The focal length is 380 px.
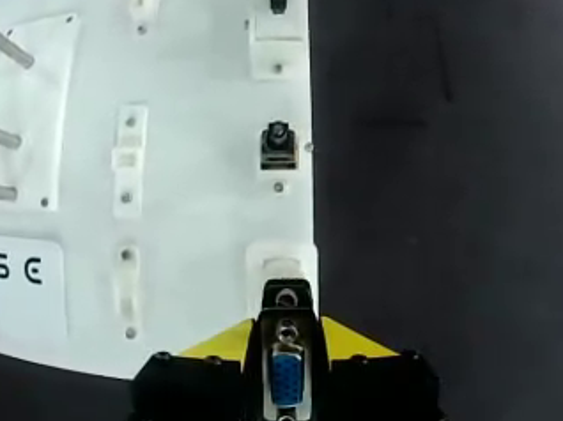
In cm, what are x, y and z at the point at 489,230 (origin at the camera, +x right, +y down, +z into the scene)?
(12.3, 1.4, 19.8)

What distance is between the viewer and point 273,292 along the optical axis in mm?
113

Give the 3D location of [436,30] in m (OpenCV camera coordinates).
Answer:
(0.096, -0.112, 0.201)

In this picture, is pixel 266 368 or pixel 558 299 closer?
pixel 266 368

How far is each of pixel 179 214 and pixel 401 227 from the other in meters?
0.116

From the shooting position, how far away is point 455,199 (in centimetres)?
19.8

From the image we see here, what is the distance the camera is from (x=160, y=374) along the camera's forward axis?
0.079 meters

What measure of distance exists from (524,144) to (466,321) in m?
0.118

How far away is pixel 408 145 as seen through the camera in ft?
0.648

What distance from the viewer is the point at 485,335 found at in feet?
0.642

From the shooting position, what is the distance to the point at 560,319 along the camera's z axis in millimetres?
198

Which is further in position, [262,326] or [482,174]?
[482,174]

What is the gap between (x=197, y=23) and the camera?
0.614 ft

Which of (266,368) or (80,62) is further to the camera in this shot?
(80,62)

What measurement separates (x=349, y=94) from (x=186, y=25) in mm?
100

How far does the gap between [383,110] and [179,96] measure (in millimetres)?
111

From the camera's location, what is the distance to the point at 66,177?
7.16 inches
